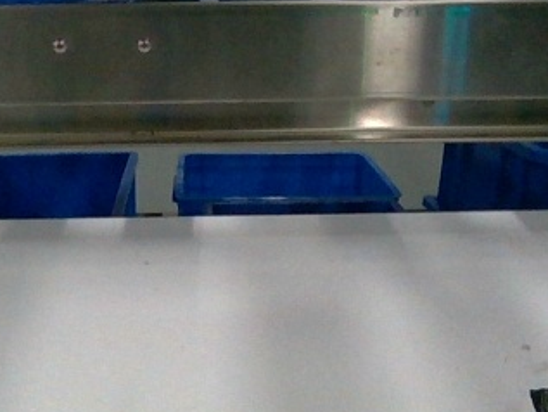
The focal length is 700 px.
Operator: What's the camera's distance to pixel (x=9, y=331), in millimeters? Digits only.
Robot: 436
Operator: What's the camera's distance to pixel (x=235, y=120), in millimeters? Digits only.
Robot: 499
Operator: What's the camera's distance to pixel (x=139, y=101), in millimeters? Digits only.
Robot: 484
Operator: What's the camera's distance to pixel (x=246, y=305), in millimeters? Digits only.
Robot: 475
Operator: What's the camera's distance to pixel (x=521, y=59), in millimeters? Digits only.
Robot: 507
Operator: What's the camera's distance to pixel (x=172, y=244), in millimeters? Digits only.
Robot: 537
